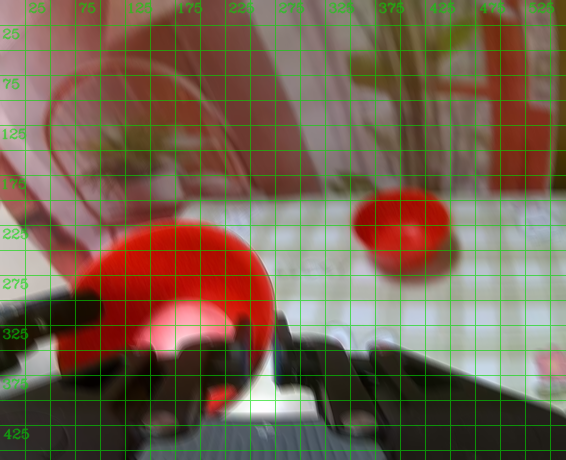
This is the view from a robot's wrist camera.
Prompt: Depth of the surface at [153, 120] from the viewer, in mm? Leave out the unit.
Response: 535

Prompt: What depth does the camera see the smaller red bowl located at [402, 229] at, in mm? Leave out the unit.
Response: 426

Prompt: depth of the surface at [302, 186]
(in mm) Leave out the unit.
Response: 605

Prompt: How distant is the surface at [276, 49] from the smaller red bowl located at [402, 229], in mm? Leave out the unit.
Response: 295

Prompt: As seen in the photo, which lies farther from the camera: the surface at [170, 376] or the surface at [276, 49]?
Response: surface at [276, 49]

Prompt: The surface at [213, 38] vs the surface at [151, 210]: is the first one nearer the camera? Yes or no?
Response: Yes.

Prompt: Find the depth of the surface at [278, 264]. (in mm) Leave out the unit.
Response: 458

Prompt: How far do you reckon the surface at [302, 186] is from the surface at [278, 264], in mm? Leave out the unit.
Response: 198

